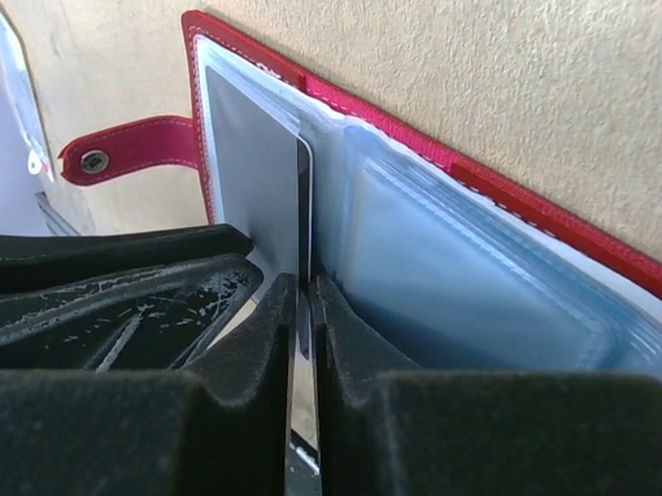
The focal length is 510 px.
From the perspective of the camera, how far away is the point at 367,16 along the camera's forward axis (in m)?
0.10

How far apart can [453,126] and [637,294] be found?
0.04 meters

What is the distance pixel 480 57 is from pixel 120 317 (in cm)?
11.0

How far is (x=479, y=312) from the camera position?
0.10 m

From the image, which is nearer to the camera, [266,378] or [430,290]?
[266,378]

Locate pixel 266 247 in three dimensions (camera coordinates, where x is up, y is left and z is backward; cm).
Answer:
(0.0, 2.1, -16.5)

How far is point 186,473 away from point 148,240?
128mm

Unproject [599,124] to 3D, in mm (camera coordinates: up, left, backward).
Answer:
(18, -39, -75)

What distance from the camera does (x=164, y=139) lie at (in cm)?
18.0

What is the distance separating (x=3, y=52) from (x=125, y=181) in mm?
243

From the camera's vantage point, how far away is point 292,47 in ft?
0.40

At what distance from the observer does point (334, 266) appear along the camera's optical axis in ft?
0.46

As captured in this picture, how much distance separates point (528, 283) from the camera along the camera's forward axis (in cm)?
9.3

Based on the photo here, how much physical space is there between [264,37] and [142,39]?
88 millimetres

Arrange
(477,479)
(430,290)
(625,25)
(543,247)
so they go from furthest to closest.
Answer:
1. (430,290)
2. (543,247)
3. (625,25)
4. (477,479)

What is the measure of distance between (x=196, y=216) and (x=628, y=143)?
0.611 ft

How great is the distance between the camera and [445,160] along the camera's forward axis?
0.321ft

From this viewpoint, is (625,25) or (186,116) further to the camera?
(186,116)

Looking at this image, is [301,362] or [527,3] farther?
[301,362]

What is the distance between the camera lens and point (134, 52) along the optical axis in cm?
20.3

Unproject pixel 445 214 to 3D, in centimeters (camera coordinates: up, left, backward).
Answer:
(0.7, -2.3, -10.2)

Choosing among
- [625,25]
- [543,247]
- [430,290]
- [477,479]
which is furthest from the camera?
[430,290]

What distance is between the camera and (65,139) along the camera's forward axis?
1.263 ft
